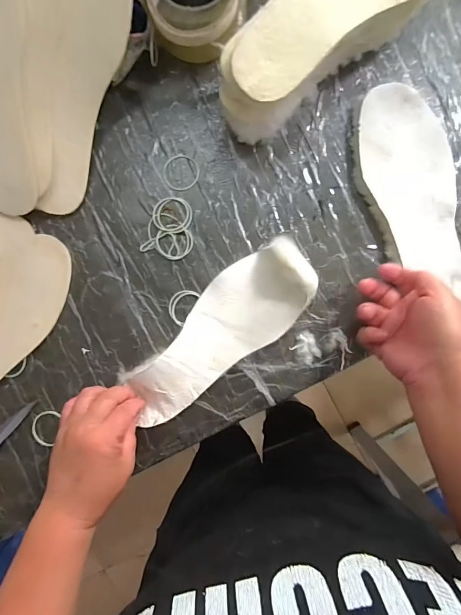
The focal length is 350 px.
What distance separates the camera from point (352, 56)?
377 mm

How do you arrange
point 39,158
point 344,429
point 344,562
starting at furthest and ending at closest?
1. point 344,429
2. point 39,158
3. point 344,562

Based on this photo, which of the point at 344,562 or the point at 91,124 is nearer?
the point at 344,562

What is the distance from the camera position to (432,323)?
298 millimetres

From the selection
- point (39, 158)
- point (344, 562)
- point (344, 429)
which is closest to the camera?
point (344, 562)

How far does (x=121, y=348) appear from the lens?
411mm

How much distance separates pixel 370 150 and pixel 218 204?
0.17 meters

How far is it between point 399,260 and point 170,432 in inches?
12.76

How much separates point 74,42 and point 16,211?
185 millimetres

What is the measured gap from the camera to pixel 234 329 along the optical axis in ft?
1.29

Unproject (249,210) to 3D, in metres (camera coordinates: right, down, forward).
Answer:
(0.021, -0.113, 0.403)

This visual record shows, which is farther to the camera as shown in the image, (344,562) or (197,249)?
(197,249)

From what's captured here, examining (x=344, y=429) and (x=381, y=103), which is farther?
(x=344, y=429)

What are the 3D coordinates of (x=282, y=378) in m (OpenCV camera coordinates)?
(0.060, 0.083, 0.410)

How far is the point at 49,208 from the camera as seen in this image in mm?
385

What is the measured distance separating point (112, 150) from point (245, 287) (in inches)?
8.88

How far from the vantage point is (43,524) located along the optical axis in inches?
12.44

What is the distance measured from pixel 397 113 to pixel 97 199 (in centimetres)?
34.7

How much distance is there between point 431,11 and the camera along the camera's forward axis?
1.262 feet

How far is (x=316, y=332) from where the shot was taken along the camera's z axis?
409mm

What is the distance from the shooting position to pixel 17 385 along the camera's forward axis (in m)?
0.41

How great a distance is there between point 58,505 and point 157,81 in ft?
1.50

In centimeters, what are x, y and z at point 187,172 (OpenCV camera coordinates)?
(-5.1, -15.9, 39.9)
